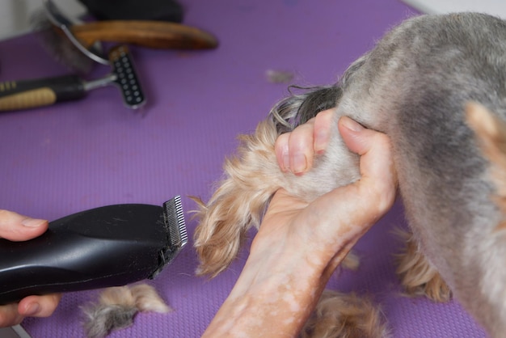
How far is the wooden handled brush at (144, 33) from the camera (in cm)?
125.2
